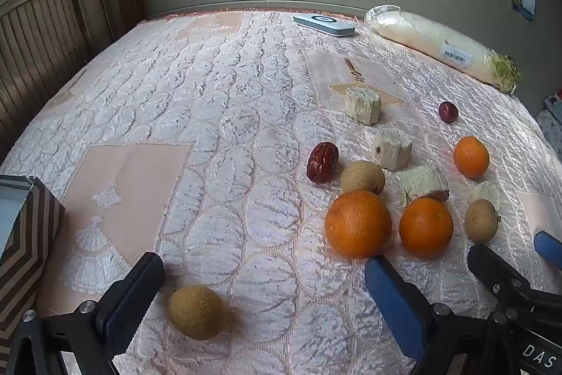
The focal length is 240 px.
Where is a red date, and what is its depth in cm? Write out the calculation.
Position in the image: (325, 155)
Opposite edges: (308, 159), (336, 165)
Span in the image = sqrt((336 - 308)**2 + (165 - 159)**2) = 29 px
Real span ~ 1.6 cm
Distance from the camera = focal length * real span / span in the image = 240 * 1.6 / 29 = 13.2 cm
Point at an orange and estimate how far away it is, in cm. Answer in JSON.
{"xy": [357, 225], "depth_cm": 9.8}
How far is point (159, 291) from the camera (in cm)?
10.5
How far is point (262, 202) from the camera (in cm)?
13.5
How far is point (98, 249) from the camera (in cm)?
11.6
